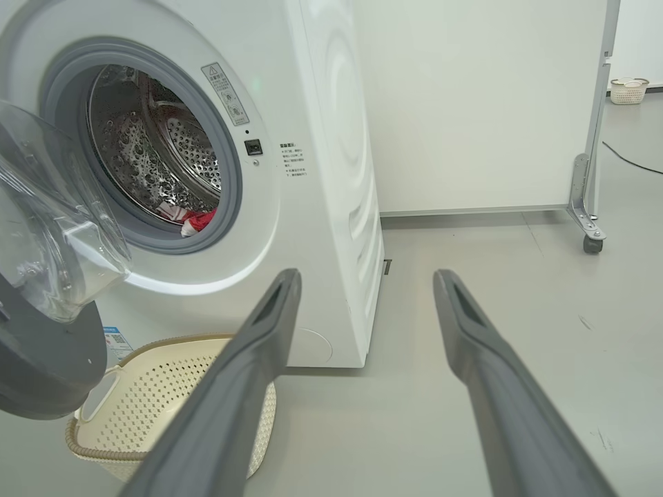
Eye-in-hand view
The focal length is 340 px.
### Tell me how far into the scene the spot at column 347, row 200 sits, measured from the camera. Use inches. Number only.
23.8

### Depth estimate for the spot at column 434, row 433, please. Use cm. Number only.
54.7

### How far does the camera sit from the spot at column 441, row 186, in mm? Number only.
1066

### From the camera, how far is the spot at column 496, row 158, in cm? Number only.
99.0

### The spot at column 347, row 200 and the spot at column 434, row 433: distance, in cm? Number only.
42.8

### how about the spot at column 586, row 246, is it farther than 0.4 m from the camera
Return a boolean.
True

